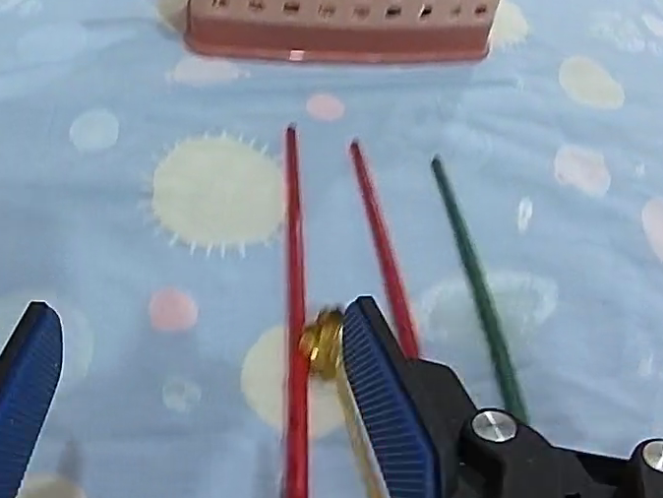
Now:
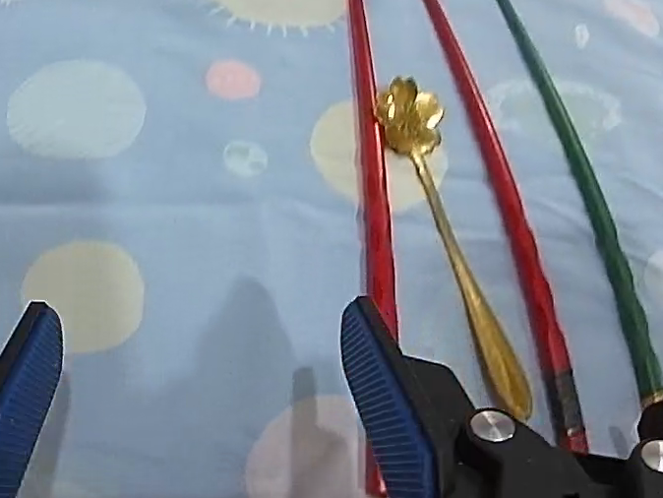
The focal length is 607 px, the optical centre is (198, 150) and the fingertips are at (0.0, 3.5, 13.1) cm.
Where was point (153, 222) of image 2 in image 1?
[101, 458]
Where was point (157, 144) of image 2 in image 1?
[104, 380]
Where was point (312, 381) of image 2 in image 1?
out of view
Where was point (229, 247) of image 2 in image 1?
[166, 481]
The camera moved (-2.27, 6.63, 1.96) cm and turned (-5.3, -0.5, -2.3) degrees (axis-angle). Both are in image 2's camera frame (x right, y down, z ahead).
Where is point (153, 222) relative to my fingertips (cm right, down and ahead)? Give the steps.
Match in image 1: (101, 458)
Lens distortion: too large to triangulate
Estimated depth ≈ 18.2 cm
Right of the camera = (x − centre x) × depth / focal length = (153 − 198) × 18.2 / 607 = -1.3 cm
Down from the camera = (y − centre y) × depth / focal length = (222 − 150) × 18.2 / 607 = 2.2 cm
From the fingertips = (right, down, depth) − fingertips = (-1.3, 2.2, 18.2) − (0.0, 3.5, 13.1) = (-1.3, -1.3, 5.1) cm
Would the fingertips close on that exact spot? no
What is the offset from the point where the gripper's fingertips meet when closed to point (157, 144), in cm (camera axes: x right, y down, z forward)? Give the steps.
Match in image 1: (104, 380)
Lens distortion: too large to triangulate
Estimated depth ≈ 20.0 cm
Right of the camera = (x − centre x) × depth / focal length = (157 − 198) × 20.0 / 607 = -1.4 cm
Down from the camera = (y − centre y) × depth / focal length = (144 − 150) × 20.0 / 607 = -0.2 cm
From the fingertips = (right, down, depth) − fingertips = (-1.4, -0.2, 20.0) − (0.0, 3.5, 13.1) = (-1.4, -3.7, 6.9) cm
Would the fingertips close on that exact spot? no
